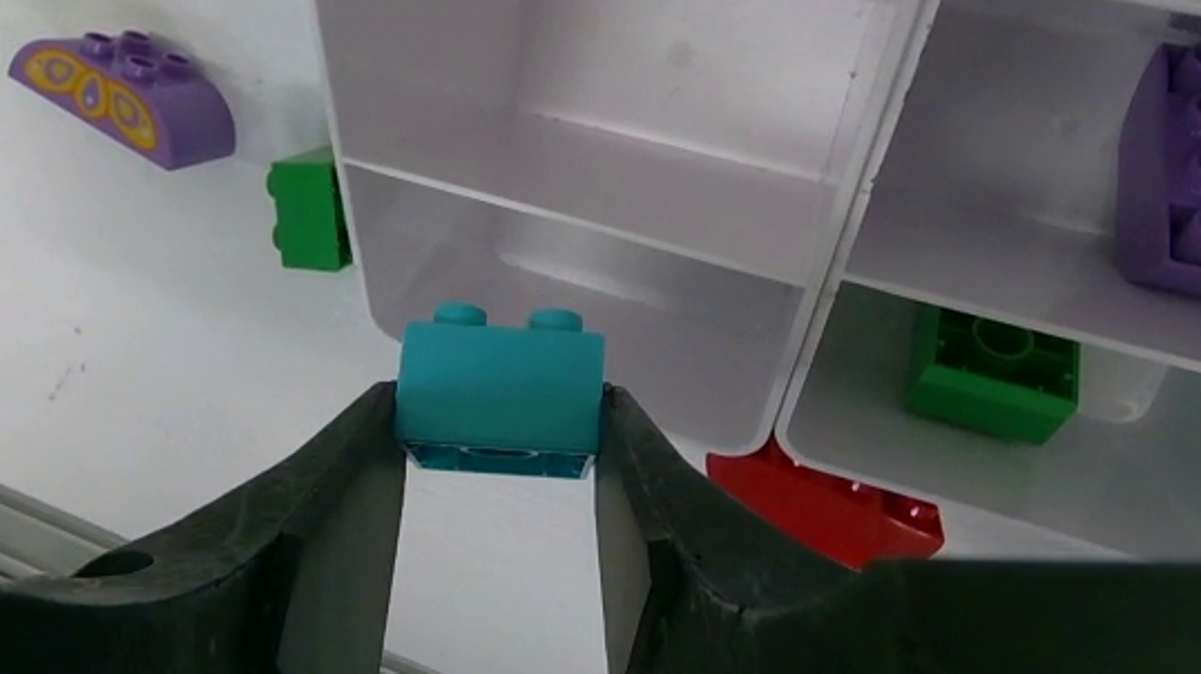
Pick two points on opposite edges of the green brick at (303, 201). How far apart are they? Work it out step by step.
Physical size ≈ 3.3 cm
Opposite edges: (296, 157), (316, 269)
Size in pixels = √((316 − 296)² + (269 − 157)²) = 114 px
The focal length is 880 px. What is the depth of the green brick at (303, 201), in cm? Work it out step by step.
Depth = focal length × physical size ÷ size in pixels = 880 × 3.3 ÷ 114 = 25.5 cm
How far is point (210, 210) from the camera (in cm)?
29.8
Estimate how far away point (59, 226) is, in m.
0.322
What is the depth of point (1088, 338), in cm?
14.0
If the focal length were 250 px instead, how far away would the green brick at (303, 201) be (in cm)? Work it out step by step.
Depth = focal length × physical size ÷ size in pixels = 250 × 3.3 ÷ 114 = 7.2 cm
